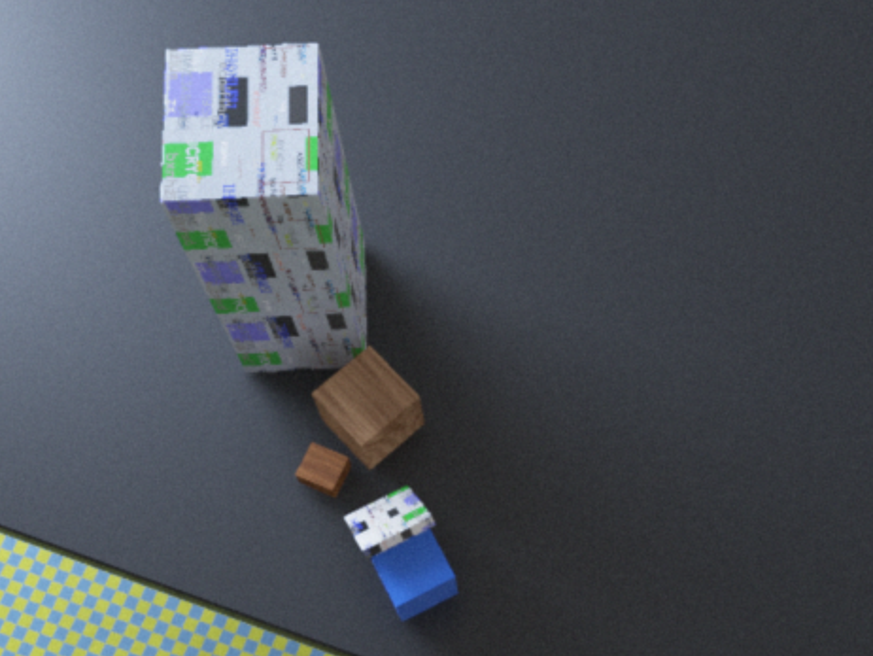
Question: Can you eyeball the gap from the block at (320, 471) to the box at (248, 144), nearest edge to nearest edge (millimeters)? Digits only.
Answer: 59

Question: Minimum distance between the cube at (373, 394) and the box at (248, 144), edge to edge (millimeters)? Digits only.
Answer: 9

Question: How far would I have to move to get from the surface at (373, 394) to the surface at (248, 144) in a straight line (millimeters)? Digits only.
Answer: 204

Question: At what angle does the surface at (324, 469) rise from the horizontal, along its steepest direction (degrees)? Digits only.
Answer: 0

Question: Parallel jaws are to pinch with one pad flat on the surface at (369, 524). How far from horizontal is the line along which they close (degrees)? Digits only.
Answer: 36

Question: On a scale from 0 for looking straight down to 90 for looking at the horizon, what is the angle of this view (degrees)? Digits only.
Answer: 25

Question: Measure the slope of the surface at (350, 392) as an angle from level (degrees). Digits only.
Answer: 0

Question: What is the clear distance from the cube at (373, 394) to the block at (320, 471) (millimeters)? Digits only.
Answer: 7

